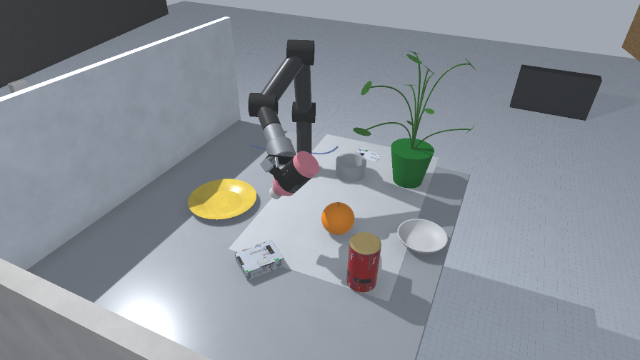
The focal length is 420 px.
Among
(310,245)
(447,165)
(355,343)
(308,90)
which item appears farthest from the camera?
(447,165)

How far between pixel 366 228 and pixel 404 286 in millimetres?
203

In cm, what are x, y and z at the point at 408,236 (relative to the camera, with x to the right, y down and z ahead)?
(22.4, 14.1, 104.6)

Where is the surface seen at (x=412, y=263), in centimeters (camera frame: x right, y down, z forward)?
(21.7, 19.5, 97.6)

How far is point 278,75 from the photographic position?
992mm

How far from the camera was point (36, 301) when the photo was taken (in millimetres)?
349

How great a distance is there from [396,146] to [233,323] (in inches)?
26.29

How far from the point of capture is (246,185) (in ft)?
3.930

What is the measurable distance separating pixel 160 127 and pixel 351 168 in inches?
22.45

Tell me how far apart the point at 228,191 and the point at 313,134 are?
1775mm

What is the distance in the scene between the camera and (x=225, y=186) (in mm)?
1203

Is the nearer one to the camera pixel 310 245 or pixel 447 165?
pixel 310 245

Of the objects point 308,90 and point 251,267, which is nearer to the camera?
point 251,267

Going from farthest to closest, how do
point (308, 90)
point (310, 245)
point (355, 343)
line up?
point (308, 90) → point (310, 245) → point (355, 343)

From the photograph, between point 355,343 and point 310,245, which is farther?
point 310,245

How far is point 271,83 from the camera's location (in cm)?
99.1

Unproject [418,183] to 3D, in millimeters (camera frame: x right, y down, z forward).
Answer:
(288, 9, 1218)

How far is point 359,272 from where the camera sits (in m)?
0.862

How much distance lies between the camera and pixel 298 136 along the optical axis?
1.214 m

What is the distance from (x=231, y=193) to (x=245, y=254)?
0.908 feet

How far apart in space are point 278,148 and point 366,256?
1.000ft

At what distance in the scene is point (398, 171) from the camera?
120.1 centimetres

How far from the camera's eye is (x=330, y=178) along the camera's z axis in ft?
4.143
